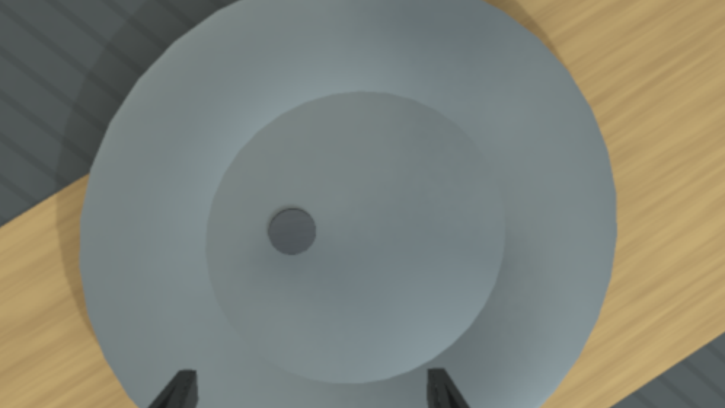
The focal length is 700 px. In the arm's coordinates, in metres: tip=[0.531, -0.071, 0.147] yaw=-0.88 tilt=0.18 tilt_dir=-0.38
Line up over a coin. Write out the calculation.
Coin: at (291, 230)
Spot straight below the gripper: (277, 205)
Error right in the image ≈ 0.007 m
Error up in the image ≈ -0.012 m
Image right, in the arm's axes = (cos(yaw), sin(yaw)) = (cos(-0.88), sin(-0.88)) = (0.637, -0.771)
Image up, in the arm's axes = (-sin(yaw), cos(yaw)) = (0.771, 0.637)
Move = error right × image right + error up × image up = 0.007 × (0.637, -0.771) + (-0.012) × (0.771, 0.637) = (-0.005, -0.013) m
Target = tip + move = (0.531, -0.071) + (-0.005, -0.013) = (0.526, -0.084) m
Distance to move = √((-0.005)² + (-0.013)²) = 0.014 m
Lined up to begin with (within 0.02 m)? 0.014 < 0.02, so yes
